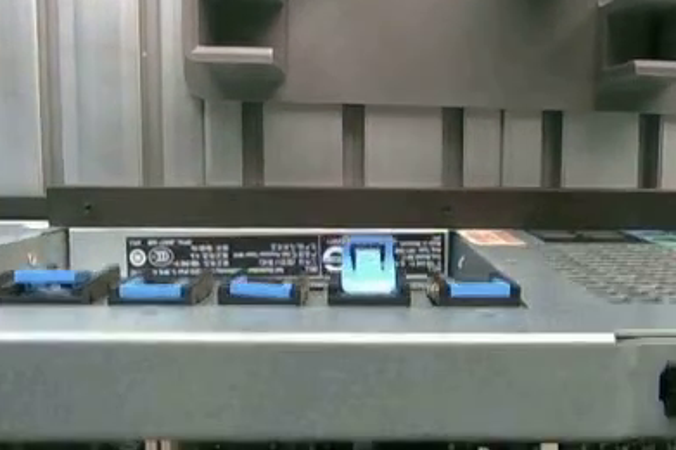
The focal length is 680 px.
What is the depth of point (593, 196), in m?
0.260
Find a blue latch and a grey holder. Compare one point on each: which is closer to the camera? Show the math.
Blue latch: pixel (369, 274), depth ~ 13.7 cm
Grey holder: pixel (234, 6), depth ~ 24.2 cm
Depths: 13.7 < 24.2
Closer: blue latch
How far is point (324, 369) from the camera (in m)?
0.105
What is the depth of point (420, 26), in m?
0.263
